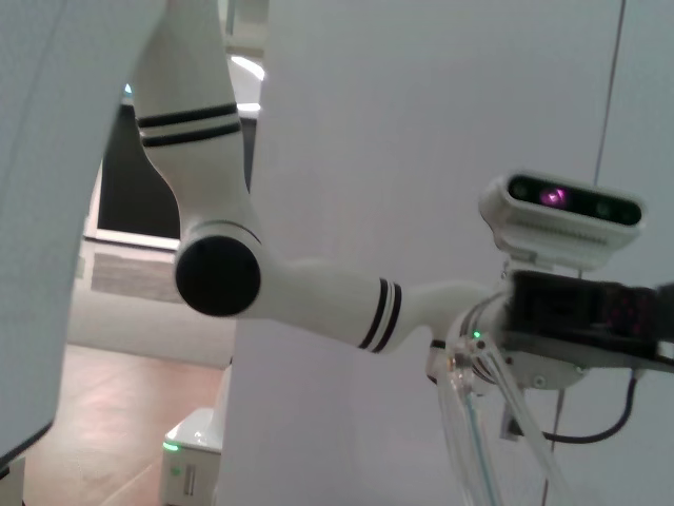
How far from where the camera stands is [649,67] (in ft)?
2.096

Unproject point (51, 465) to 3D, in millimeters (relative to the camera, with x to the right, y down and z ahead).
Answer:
(-944, 680, 2076)

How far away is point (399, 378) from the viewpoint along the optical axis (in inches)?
27.80

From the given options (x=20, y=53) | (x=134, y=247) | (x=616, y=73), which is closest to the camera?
(x=20, y=53)

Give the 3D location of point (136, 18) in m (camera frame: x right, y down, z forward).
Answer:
(-0.090, -0.103, 0.280)

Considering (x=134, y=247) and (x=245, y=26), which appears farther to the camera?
(x=134, y=247)

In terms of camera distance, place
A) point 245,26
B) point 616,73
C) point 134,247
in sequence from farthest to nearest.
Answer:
point 134,247, point 245,26, point 616,73

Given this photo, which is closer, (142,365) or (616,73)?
(616,73)

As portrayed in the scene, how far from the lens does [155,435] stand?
2.418 metres

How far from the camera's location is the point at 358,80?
67.6cm

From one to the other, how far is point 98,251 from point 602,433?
400.9 centimetres

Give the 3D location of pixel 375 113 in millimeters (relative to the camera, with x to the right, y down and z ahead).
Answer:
(33, -150, 679)

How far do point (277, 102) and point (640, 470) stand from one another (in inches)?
21.85

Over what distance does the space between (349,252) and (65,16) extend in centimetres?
49.3

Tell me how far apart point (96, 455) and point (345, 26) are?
6.437 ft

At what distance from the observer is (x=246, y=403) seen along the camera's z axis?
72.9cm

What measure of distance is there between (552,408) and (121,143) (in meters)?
3.896

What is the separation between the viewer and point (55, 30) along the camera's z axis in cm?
22.4

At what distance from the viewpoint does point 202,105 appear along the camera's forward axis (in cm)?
41.0

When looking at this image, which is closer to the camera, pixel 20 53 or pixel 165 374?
pixel 20 53

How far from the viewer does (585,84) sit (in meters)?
0.645

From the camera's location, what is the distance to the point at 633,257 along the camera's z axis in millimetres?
661

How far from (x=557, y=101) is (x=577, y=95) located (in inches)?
0.78
